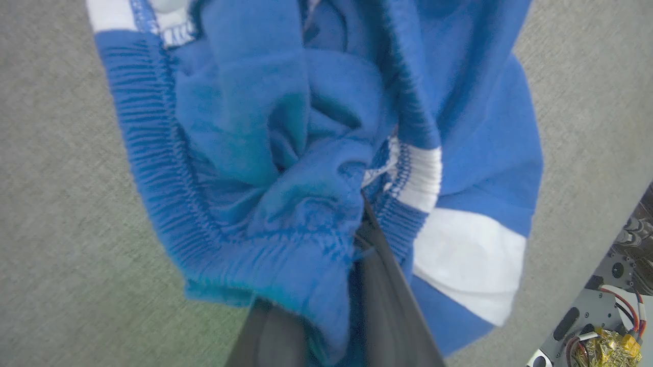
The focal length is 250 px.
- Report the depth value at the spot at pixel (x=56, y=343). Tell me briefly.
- The spot at pixel (x=56, y=343) is at a depth of 8.6 cm.
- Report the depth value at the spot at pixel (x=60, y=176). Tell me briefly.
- The spot at pixel (x=60, y=176) is at a depth of 8.7 cm.
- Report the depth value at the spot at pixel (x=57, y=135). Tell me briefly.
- The spot at pixel (x=57, y=135) is at a depth of 8.9 cm.
